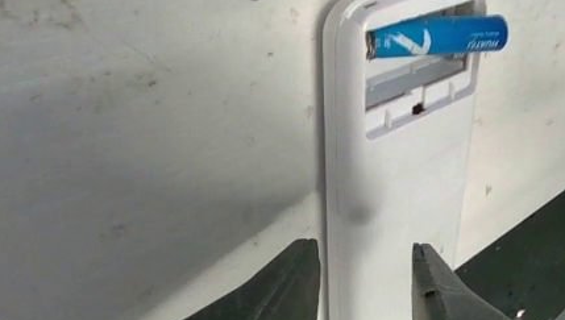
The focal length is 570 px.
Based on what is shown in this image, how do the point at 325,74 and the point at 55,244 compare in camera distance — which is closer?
the point at 55,244

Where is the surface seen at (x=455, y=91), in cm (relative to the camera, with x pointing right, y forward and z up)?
(5.3, 16.9, 2.1)

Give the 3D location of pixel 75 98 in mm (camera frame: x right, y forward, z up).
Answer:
(-38, 116, 12)

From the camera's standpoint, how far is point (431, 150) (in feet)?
0.57

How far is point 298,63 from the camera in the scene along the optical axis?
0.15m

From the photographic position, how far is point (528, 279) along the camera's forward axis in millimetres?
325

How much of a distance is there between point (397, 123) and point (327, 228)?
3.9 centimetres

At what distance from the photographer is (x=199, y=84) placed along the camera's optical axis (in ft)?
0.43

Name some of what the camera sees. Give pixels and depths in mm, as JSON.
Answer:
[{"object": "blue battery", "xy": [437, 36], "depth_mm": 148}]

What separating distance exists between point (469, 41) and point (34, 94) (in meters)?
0.10

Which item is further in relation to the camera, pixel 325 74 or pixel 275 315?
pixel 325 74

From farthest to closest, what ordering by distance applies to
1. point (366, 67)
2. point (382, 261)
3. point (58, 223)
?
point (382, 261)
point (366, 67)
point (58, 223)

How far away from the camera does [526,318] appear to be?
0.35 m

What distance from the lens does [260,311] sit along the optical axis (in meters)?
0.10

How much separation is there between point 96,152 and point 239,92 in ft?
0.11

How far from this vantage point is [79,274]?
0.433 ft

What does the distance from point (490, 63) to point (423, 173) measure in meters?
0.06

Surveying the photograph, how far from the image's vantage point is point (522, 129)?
24.3 cm
